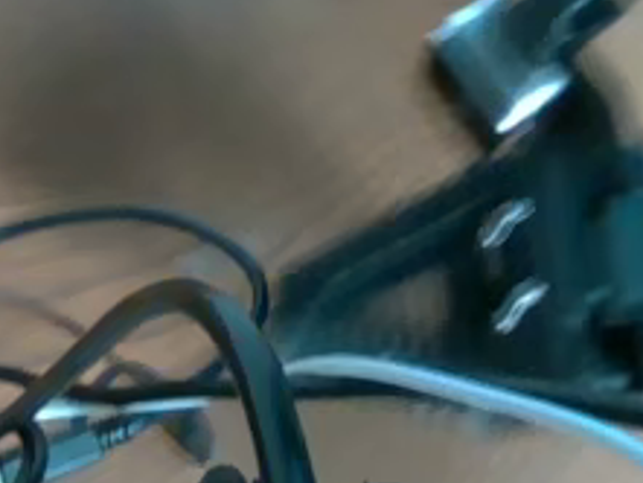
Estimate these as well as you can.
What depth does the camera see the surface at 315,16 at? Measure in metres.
About 0.631 metres from the camera.
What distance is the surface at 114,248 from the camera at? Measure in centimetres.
I'd estimate 42.2 centimetres.
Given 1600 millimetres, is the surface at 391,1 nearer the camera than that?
yes
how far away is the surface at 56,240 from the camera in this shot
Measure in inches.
15.7 inches.
